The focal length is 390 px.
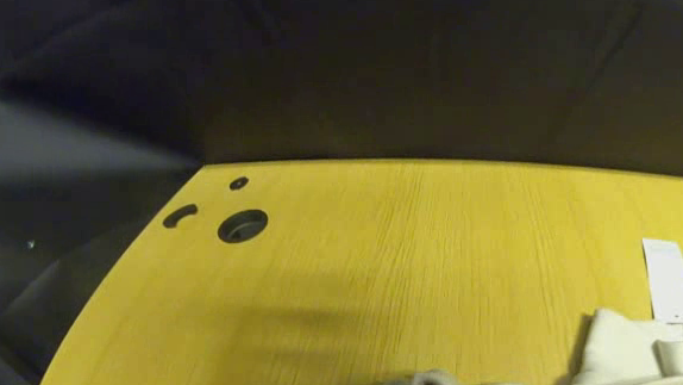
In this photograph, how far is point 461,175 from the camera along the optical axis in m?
0.403

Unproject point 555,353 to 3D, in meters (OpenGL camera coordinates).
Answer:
(0.137, -0.118, -0.199)

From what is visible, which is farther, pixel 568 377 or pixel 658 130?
pixel 658 130

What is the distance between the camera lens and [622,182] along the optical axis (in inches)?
13.43

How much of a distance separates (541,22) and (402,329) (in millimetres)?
305

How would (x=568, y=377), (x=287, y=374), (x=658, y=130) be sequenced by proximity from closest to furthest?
(x=568, y=377), (x=287, y=374), (x=658, y=130)

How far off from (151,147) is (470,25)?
0.400 meters

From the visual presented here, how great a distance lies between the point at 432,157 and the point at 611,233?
21.1cm

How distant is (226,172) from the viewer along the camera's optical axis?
50.1 centimetres

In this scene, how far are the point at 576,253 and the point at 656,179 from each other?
19.7 centimetres

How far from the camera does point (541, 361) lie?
19.6 centimetres

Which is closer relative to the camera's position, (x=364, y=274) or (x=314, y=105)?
(x=364, y=274)

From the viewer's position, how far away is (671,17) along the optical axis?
0.207 metres

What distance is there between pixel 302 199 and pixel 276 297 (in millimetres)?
143

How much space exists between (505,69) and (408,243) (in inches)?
7.92

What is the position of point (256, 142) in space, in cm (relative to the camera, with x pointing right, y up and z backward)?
(-10.2, 6.8, -44.2)

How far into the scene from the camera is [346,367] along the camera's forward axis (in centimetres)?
22.8

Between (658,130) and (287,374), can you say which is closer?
(287,374)

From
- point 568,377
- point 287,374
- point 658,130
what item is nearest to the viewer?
point 568,377

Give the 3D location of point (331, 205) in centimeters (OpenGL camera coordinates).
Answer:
(-1.1, -1.5, -39.6)

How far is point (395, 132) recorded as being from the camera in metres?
0.396

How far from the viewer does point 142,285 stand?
1.134ft

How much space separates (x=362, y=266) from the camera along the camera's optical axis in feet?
1.027
